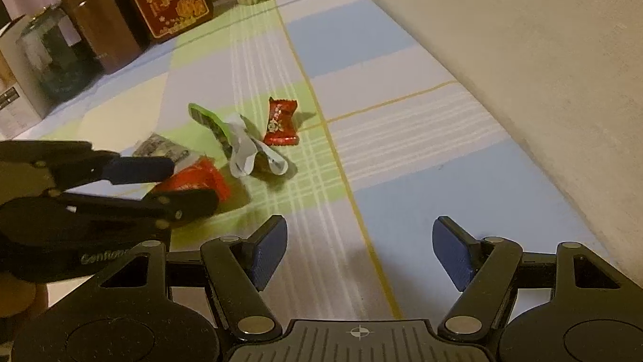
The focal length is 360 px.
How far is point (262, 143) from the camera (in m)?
0.267
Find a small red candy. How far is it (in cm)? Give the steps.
Pixel: (279, 133)
Opposite edges: (280, 99), (280, 145)
Apparent size = 145 - 99 = 46 px
True size ≈ 3.8 cm
Distance from the camera = focal length · true size / apparent size = 360 · 3.8 / 46 = 29.7 cm
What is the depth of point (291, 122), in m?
0.284
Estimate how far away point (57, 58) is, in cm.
43.0
